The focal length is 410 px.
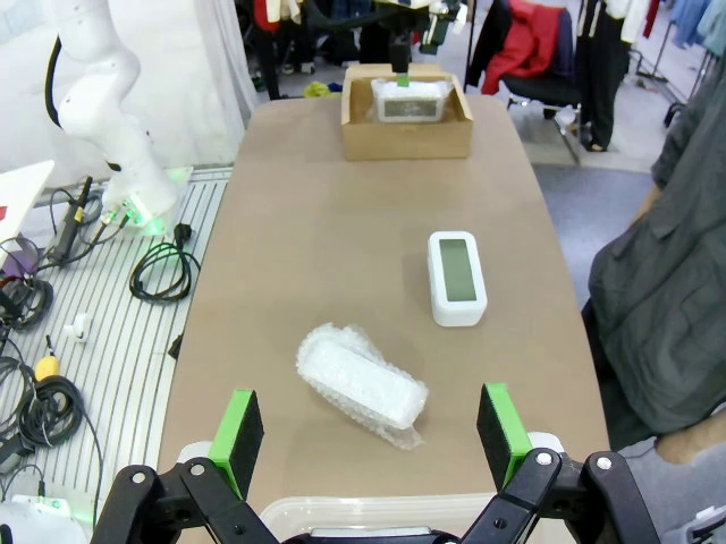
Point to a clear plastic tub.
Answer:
(373, 516)

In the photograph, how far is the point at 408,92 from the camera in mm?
792

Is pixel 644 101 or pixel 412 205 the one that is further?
pixel 644 101

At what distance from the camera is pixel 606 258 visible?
0.67 meters

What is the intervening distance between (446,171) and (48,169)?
111.8 centimetres

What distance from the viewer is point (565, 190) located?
78.39 inches

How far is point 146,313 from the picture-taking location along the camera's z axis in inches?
29.93

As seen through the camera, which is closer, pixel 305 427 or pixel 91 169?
pixel 305 427

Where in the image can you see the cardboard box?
[408,142]

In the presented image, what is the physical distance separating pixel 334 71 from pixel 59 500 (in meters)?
2.92

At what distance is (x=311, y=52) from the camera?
104.59 inches

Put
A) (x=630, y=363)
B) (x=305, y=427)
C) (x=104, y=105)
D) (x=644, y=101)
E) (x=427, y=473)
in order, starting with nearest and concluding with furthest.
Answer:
1. (x=427, y=473)
2. (x=305, y=427)
3. (x=630, y=363)
4. (x=104, y=105)
5. (x=644, y=101)

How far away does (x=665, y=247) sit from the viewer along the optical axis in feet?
1.62

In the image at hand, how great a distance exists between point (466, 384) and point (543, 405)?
0.11 meters

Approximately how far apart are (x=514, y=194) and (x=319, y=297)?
404 mm

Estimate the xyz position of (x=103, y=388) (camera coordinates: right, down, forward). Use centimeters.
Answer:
(-50.3, 20.7, 66.7)

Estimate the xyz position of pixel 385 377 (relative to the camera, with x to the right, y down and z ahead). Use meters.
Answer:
(0.022, 0.106, 0.443)

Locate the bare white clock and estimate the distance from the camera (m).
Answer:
(456, 277), 0.561 m

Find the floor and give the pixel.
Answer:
(68, 340)

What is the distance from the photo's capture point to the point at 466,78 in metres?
2.26

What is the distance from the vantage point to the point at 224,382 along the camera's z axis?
0.53 metres
